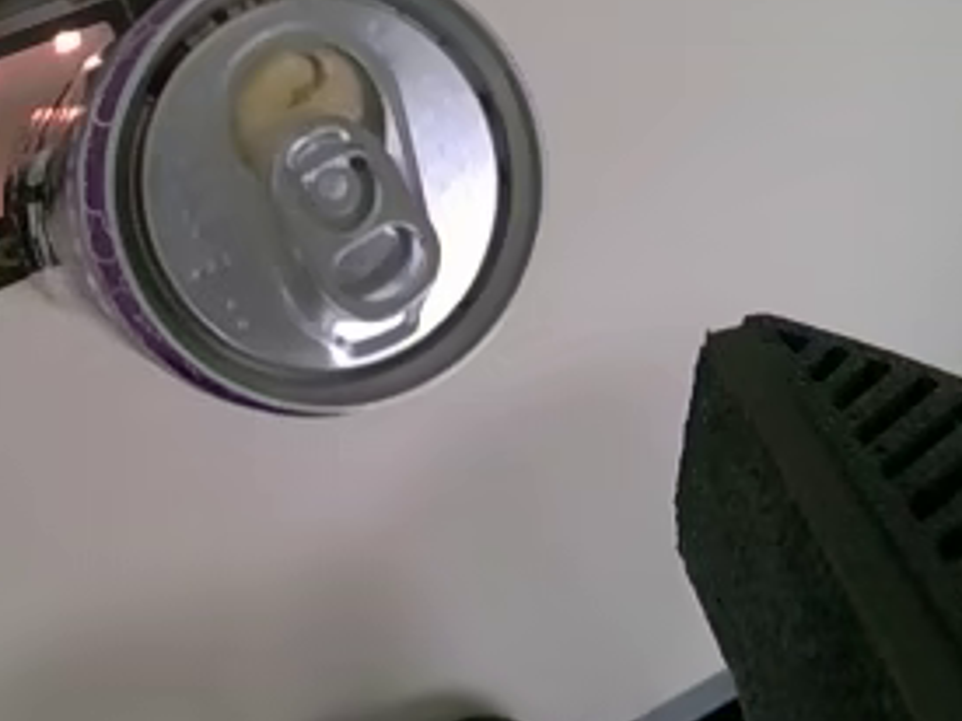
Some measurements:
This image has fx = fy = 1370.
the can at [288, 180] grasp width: 56mm
